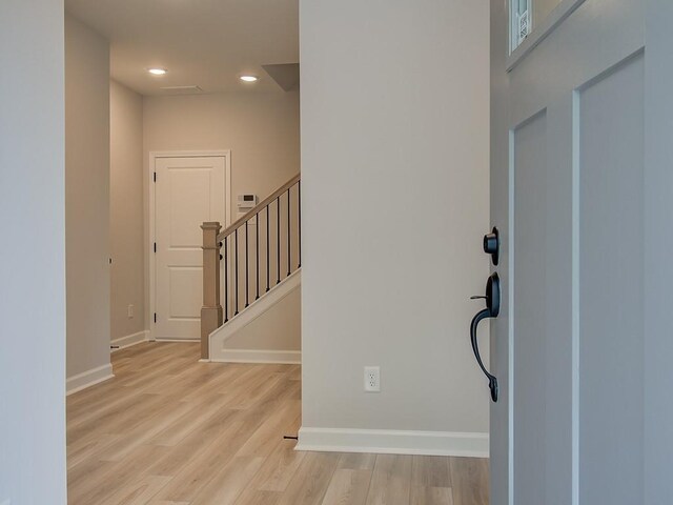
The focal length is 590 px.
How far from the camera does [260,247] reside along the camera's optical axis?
636 cm

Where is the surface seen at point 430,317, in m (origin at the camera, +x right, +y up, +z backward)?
(0.47, -0.32, -2.95)

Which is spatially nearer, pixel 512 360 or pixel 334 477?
pixel 512 360

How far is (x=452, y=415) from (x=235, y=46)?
11.7 feet

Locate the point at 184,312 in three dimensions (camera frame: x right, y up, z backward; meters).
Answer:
(-1.71, -0.68, -6.64)

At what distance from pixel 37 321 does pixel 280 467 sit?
1402 millimetres

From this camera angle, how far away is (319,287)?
3.01 m

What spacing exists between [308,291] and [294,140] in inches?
143

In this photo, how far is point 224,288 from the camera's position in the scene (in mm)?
6348

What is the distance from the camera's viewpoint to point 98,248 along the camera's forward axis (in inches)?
183

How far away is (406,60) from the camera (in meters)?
2.94

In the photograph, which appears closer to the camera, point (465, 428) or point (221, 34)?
point (465, 428)

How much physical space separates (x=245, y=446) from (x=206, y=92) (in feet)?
14.8

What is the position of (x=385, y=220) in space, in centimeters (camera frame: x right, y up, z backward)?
(25, 16, -297)

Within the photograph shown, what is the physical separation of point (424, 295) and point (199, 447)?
140cm

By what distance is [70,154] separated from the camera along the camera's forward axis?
432cm

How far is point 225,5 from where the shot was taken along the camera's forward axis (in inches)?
161

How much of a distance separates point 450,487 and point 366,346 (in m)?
0.78

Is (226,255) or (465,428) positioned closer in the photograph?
(465,428)

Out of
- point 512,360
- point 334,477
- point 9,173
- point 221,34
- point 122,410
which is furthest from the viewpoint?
point 221,34

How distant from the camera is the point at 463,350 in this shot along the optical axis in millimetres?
2938

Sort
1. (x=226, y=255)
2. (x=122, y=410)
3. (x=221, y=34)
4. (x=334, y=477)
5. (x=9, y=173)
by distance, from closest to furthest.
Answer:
(x=9, y=173) → (x=334, y=477) → (x=122, y=410) → (x=221, y=34) → (x=226, y=255)

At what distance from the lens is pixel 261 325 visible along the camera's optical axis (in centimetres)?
537
